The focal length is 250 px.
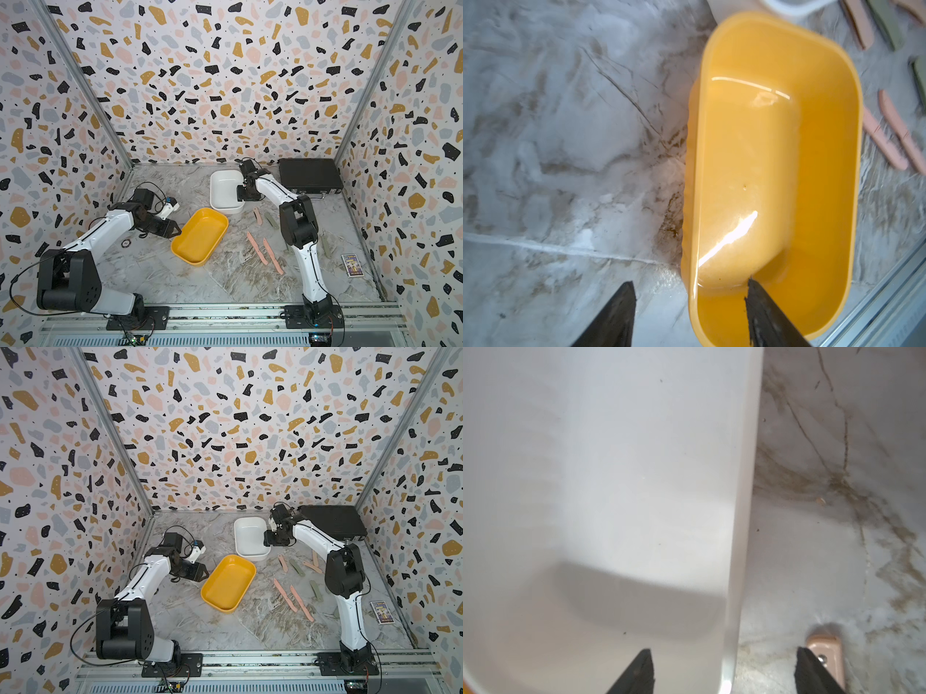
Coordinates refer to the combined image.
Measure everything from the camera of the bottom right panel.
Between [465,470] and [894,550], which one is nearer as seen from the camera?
[894,550]

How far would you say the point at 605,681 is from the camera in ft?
0.481

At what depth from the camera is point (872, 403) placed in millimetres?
128

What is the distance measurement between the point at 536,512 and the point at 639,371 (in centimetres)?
11.5

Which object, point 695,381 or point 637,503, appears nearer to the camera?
point 695,381

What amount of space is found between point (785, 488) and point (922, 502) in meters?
0.076

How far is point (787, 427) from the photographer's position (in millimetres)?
143

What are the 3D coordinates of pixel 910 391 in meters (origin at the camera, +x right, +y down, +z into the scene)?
(0.120, -0.066, 0.122)

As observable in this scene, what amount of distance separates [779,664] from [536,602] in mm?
171

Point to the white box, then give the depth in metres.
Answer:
(589, 457), 0.194 metres

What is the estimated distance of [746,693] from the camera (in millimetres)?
167

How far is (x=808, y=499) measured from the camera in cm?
14.3

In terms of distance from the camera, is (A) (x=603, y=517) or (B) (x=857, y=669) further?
(A) (x=603, y=517)

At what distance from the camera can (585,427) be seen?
19.3 centimetres

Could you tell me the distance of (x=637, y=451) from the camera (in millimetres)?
179

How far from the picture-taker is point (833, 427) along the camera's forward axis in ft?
0.444

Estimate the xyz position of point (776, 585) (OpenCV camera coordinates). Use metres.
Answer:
(0.054, 0.040, 0.153)

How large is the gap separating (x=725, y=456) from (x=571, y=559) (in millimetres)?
141
